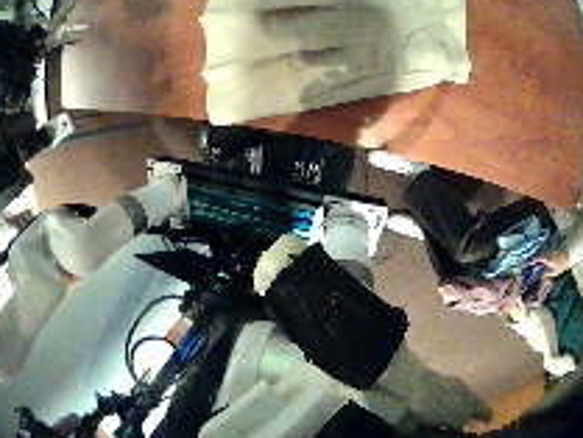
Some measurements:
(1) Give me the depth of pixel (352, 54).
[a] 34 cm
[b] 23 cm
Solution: [b]
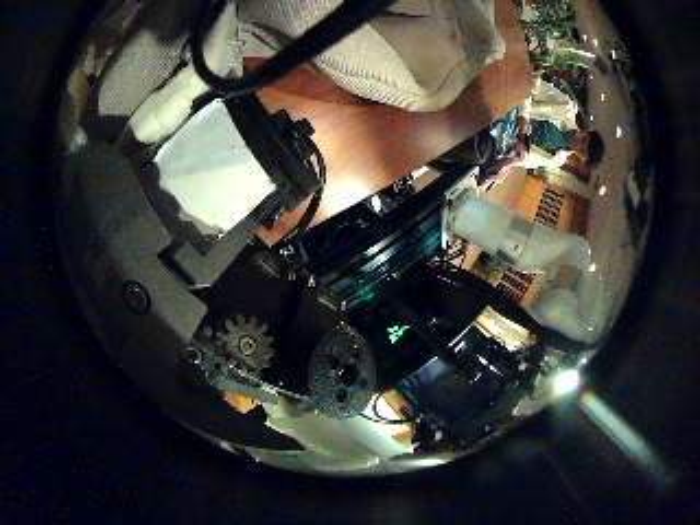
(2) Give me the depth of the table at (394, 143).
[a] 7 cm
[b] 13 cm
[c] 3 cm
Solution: [b]
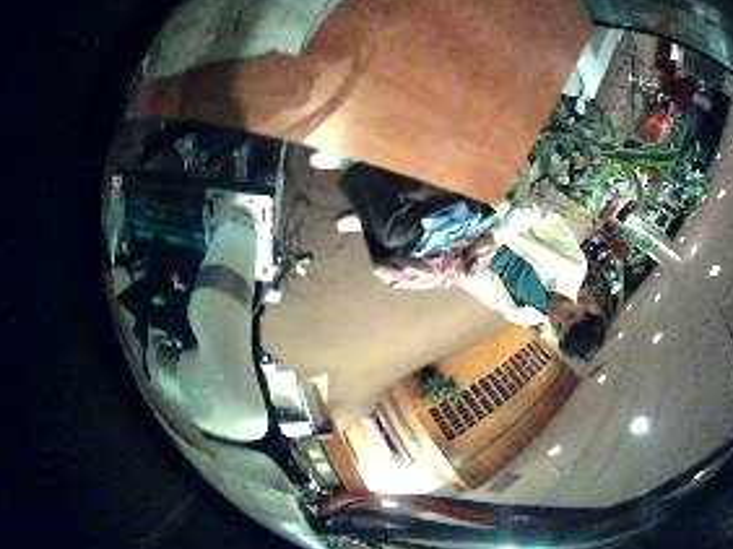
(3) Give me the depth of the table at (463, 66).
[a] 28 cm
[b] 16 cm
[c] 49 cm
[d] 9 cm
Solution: [b]
